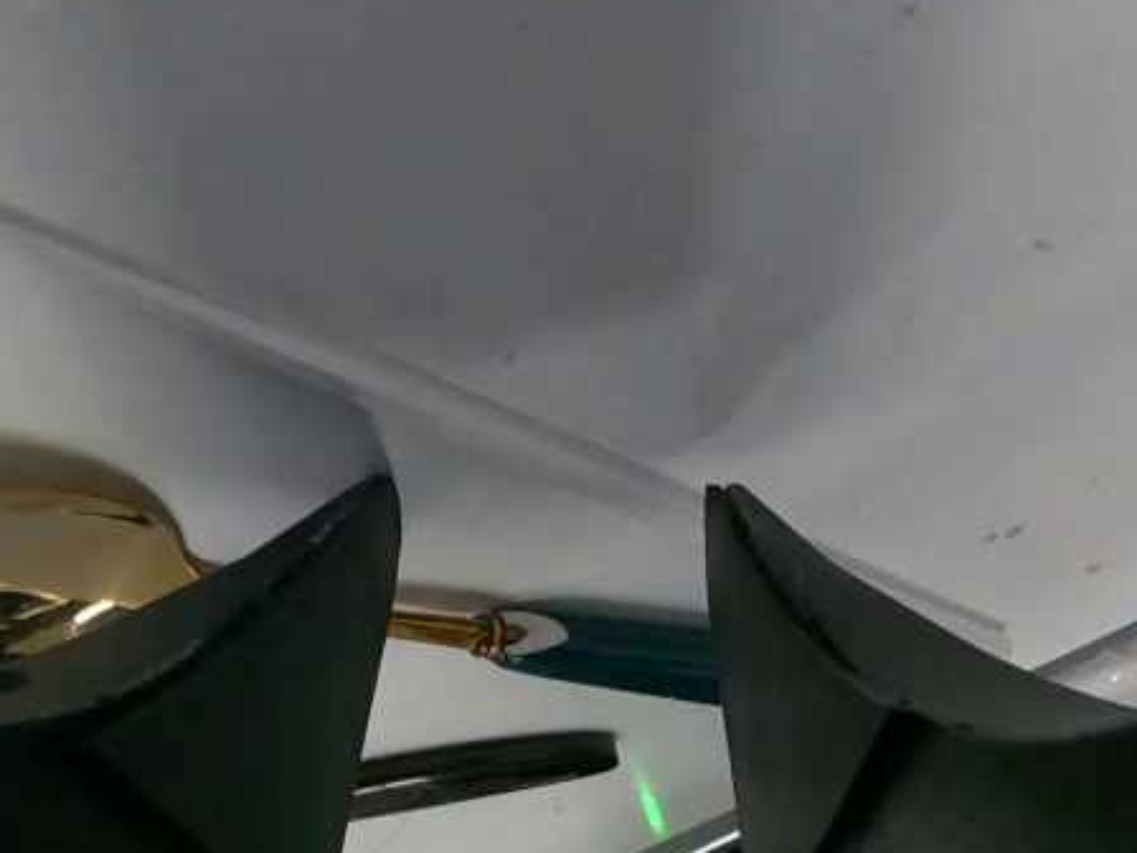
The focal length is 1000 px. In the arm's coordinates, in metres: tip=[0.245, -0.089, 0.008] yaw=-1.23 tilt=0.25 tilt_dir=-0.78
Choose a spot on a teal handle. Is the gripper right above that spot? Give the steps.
Teal handle: pixel (607, 653)
Where the gripper would land: (537, 467)
Error right in the image ≈ 0.011 m
Error up in the image ≈ -0.052 m
Image right, in the arm's axes = (cos(yaw), sin(yaw)) = (cos(-1.23), sin(-1.23)) = (0.334, -0.942)
Image up, in the arm's axes = (-sin(yaw), cos(yaw)) = (0.942, 0.334)
Move = error right × image right + error up × image up = 0.011 × (0.334, -0.942) + (-0.052) × (0.942, 0.334) = (-0.045, -0.028) m
Target = tip + move = (0.245, -0.089) + (-0.045, -0.028) = (0.200, -0.117) m
Length of the move = √((-0.045)² + (-0.028)²) = 0.053 m
Lined up (within 0.02 m)? 0.053 ≥ 0.02, so no
